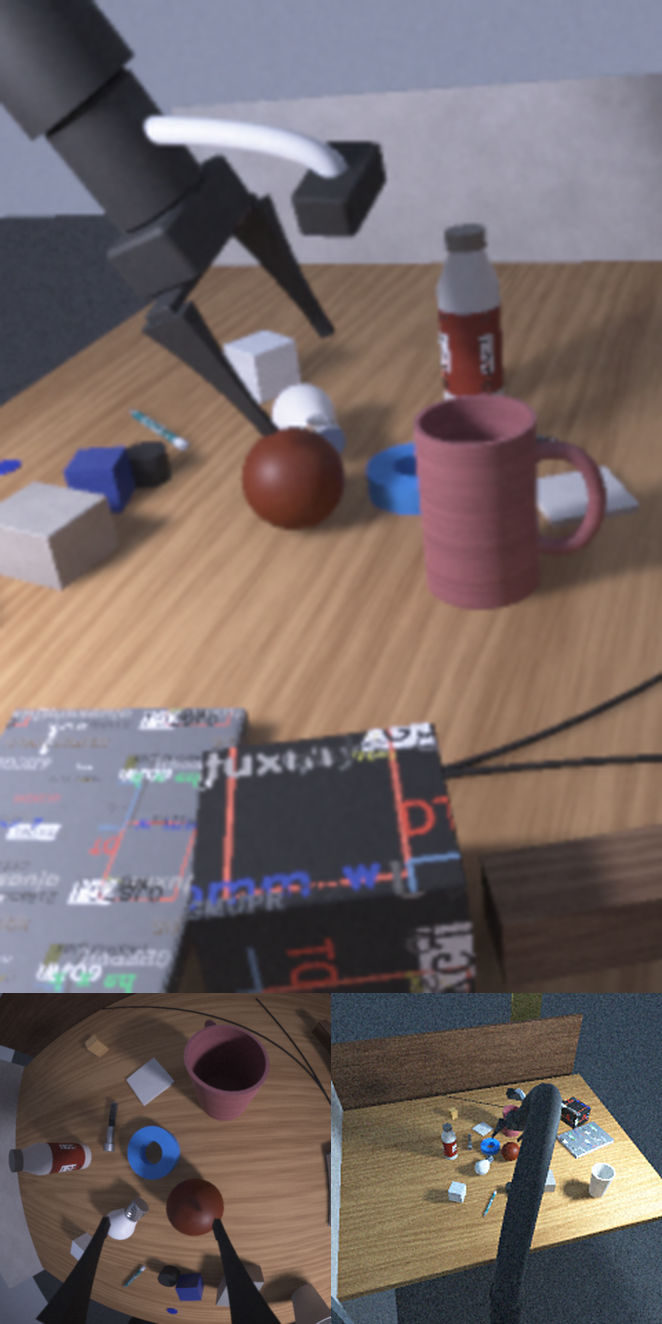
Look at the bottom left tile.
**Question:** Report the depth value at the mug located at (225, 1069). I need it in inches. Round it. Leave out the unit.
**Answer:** 6

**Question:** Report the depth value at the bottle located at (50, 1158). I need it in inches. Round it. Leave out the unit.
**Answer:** 7

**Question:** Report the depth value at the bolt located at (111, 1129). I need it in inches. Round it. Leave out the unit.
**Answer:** 9

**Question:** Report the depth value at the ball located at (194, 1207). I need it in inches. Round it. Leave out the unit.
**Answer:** 6

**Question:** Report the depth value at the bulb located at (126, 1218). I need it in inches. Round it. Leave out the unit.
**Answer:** 8

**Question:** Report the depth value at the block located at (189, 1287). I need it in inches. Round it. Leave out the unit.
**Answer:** 7

